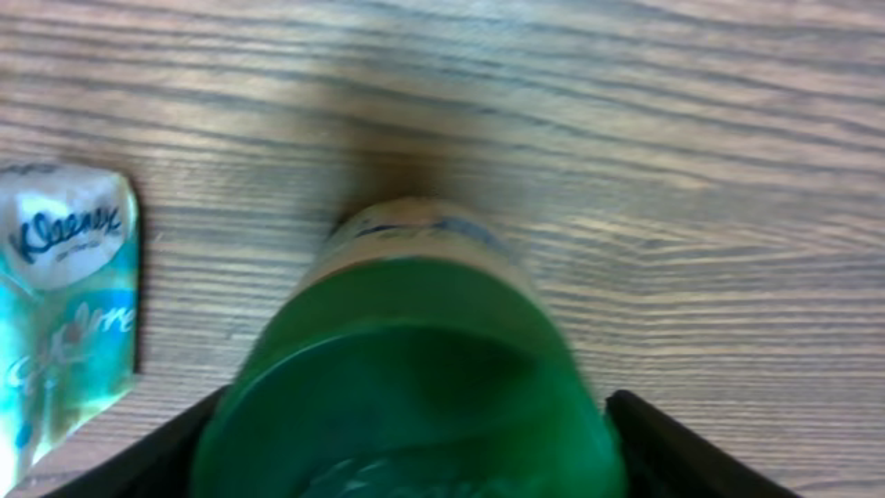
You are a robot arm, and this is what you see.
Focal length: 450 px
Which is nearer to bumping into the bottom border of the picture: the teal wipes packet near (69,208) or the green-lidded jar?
The green-lidded jar.
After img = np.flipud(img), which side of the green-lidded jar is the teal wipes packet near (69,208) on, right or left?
Left.
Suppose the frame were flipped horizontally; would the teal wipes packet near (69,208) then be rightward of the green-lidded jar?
Yes.
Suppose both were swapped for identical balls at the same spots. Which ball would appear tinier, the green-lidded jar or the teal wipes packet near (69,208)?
The teal wipes packet.
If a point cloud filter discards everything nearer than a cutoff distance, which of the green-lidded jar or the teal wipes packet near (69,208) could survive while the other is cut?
The teal wipes packet.
